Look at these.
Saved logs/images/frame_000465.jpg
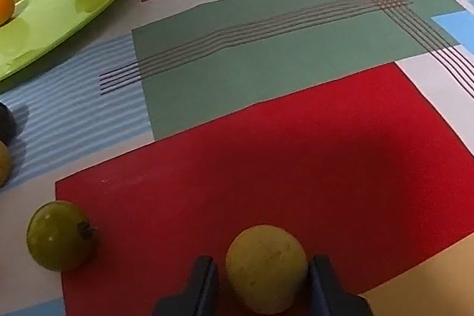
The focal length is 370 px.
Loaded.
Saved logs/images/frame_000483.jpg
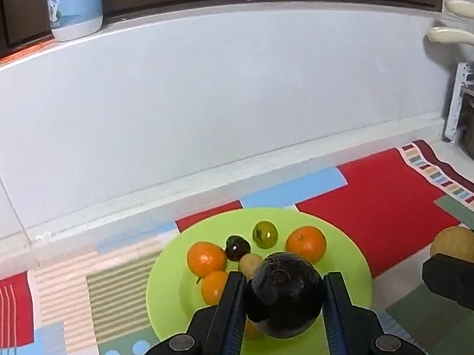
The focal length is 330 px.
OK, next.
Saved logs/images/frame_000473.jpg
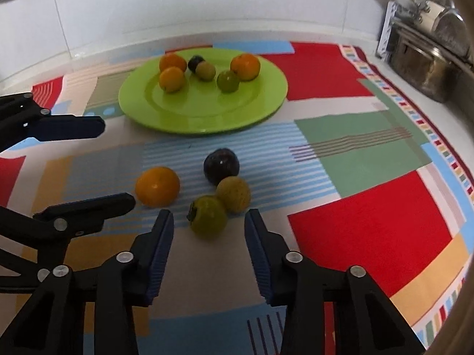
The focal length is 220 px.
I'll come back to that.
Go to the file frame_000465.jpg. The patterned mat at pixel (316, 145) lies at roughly 160 mm from the camera.
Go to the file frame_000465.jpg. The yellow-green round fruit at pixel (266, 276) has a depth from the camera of 105 mm.
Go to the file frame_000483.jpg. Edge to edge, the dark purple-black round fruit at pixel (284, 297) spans 27 mm.
